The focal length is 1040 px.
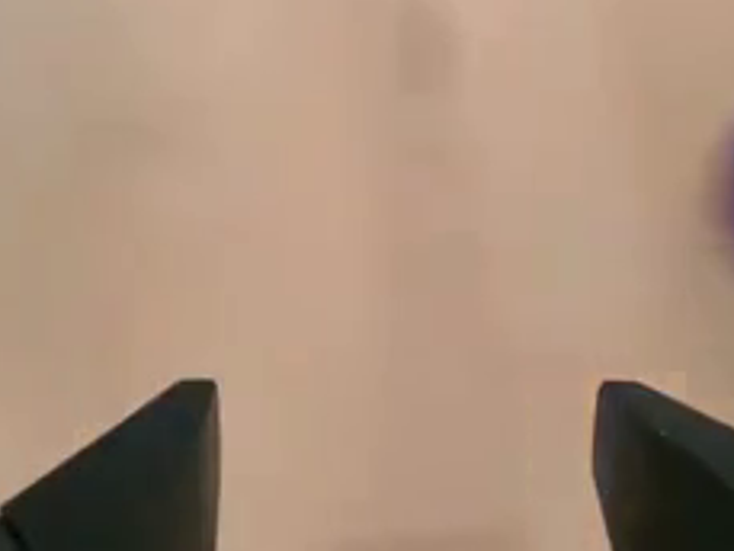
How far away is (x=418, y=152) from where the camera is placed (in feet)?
0.881

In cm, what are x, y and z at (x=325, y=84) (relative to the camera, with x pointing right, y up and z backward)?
(-1.1, 5.1, -27.6)

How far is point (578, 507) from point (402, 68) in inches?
4.72

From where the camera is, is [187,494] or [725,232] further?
[725,232]

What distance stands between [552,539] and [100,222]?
135 millimetres

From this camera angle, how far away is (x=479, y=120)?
0.887 feet

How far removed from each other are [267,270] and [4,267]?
0.068 meters

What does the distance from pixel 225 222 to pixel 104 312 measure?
0.038 m

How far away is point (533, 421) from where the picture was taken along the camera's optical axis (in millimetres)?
246

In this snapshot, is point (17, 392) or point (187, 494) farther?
point (17, 392)

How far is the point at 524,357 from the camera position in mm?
251

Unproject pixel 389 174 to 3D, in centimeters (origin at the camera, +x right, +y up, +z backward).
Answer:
(0.5, 2.6, -26.7)

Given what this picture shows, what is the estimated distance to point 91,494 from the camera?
7.7 cm

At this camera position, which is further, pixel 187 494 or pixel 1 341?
pixel 1 341

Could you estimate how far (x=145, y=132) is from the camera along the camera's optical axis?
0.900ft

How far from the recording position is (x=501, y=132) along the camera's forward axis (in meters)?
0.269

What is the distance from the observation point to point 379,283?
25.8cm

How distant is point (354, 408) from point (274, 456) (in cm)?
2.2

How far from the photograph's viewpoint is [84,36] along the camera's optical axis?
28.4 centimetres

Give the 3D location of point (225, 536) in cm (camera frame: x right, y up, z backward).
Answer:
(-3.3, -6.0, -24.1)

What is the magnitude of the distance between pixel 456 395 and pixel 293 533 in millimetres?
50
